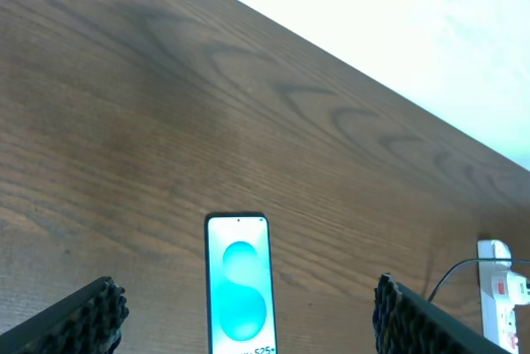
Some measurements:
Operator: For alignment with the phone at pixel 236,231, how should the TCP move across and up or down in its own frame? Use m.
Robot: Left: 0.017 m, down: 0.133 m
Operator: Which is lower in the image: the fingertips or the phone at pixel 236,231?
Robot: The fingertips
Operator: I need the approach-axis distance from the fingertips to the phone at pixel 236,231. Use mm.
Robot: 227 mm
